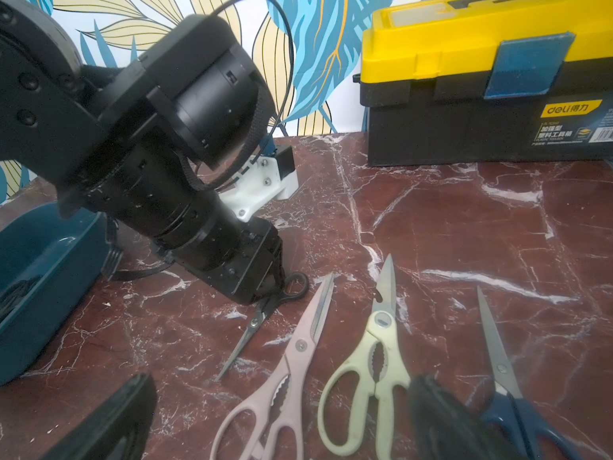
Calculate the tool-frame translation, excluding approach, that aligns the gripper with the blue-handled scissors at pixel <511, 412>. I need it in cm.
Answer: Aligning the claw with the blue-handled scissors at pixel <511, 412> in the gripper's frame takes 17.3 cm right and 11.2 cm down.
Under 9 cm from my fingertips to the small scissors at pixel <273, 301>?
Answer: No.
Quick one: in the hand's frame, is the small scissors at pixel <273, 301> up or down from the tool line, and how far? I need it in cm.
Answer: In the end effector's frame, the vertical correction needed to align with the small scissors at pixel <273, 301> is 11.1 cm down.
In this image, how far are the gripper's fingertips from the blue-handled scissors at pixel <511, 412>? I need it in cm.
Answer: My estimate: 21.5 cm.
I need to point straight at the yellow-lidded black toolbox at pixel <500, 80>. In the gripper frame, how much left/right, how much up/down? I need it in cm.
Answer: Move the gripper 26.1 cm right and 9.9 cm up.
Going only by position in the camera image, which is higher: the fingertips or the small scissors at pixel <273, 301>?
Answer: In the camera image, the small scissors at pixel <273, 301> appears higher than the fingertips.
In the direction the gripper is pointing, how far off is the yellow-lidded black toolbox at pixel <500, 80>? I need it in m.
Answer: 0.299 m from the fingertips.
